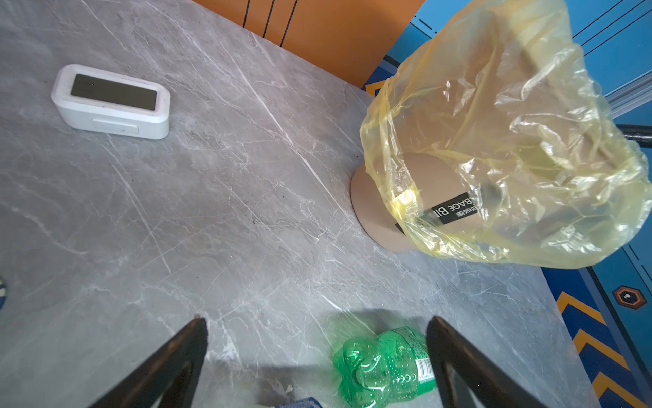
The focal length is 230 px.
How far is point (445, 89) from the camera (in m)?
0.188
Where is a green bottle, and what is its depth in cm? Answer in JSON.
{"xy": [383, 366], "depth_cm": 22.2}
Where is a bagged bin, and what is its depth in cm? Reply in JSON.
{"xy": [494, 102], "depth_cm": 16.3}
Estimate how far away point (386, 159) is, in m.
0.224
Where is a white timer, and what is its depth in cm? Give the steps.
Location: (103, 101)
Opposite edges: (105, 132), (118, 74)
Size in the image = √((118 − 105)² + (132 − 74)²) = 59 px
Physical size ≈ 5.9 cm
Distance = focal length × physical size ÷ size in the image = 230 × 5.9 ÷ 59 = 23.0 cm
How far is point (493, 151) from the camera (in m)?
0.165
